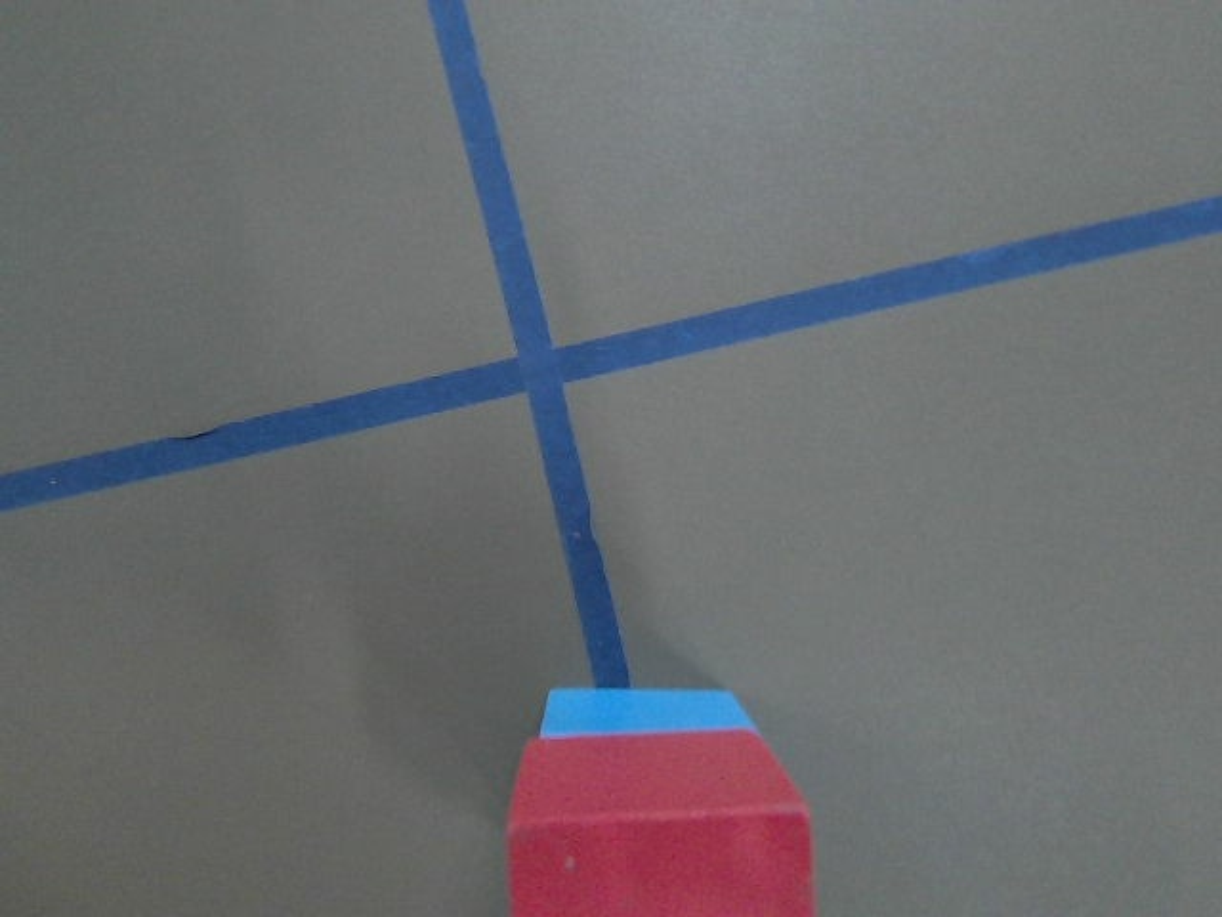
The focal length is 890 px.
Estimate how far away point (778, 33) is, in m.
0.25
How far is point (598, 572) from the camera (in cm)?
24.6
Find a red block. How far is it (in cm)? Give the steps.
Position in the image: (669, 822)
Edges: (510, 823), (808, 823)
Apparent span = 808 - 510 = 298 px
Physical span ~ 5.0 cm
Distance from the camera = focal length * physical span / apparent span = 890 * 5.0 / 298 = 14.9 cm
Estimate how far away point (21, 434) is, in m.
0.24
